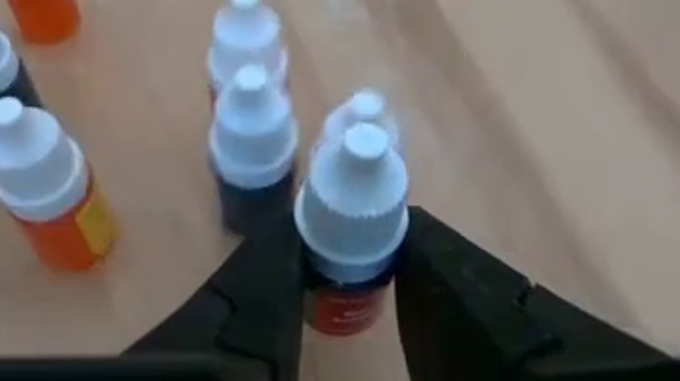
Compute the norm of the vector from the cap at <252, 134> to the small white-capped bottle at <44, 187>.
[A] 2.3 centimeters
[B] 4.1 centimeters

B

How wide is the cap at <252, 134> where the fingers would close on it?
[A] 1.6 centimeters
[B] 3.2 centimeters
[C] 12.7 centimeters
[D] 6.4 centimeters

A

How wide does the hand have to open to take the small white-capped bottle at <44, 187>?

1.7 centimeters

